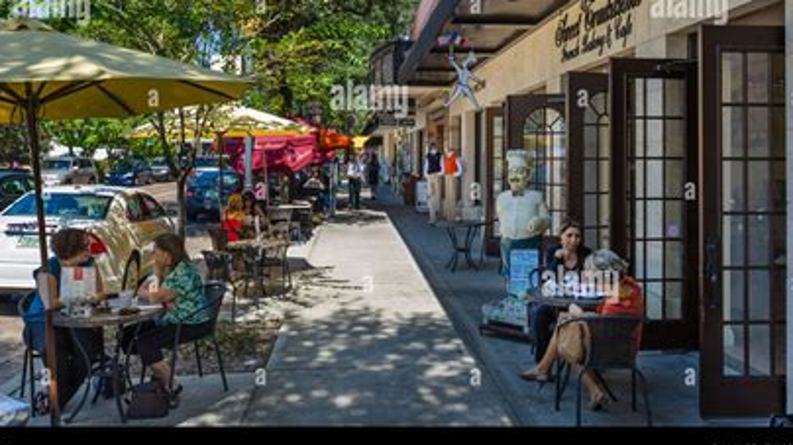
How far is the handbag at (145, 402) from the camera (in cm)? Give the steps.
Opposite edges: (127, 402), (170, 402)
Physical size ~ 29.0 cm
Apparent size = 170 - 127 = 43 px
Focal length ~ 790 px
Distance from the camera = focal length * physical size / apparent size = 790 * 29.0 / 43 = 532.8 cm
